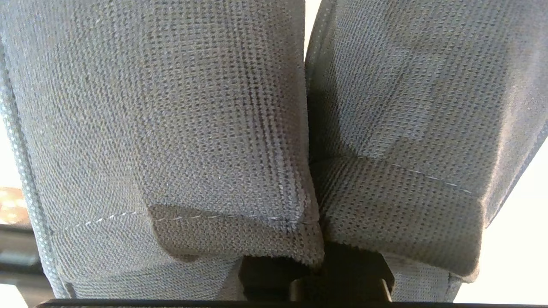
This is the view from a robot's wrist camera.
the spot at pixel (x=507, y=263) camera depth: 0.48 metres
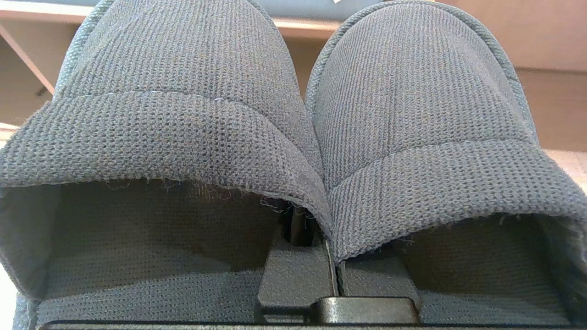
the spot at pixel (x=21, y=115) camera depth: 0.85 metres
